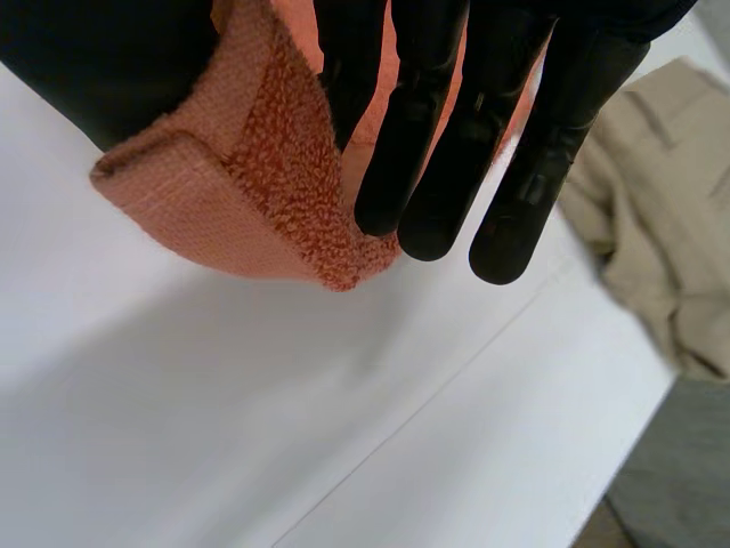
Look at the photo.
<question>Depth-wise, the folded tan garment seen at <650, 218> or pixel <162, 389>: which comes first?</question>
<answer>Pixel <162, 389>.</answer>
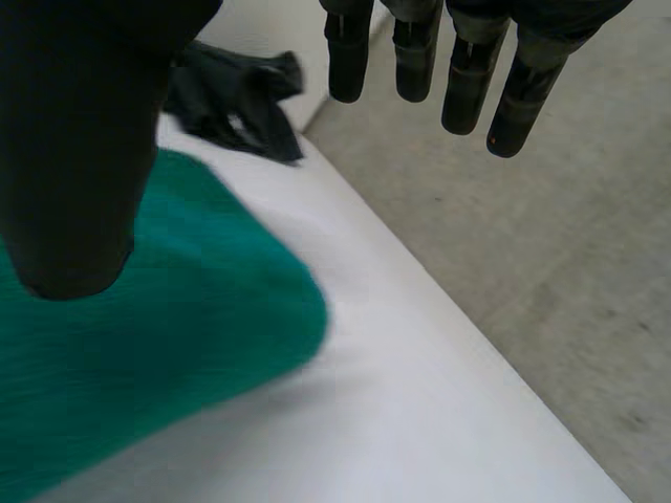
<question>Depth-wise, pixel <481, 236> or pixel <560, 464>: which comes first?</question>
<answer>Pixel <560, 464>.</answer>
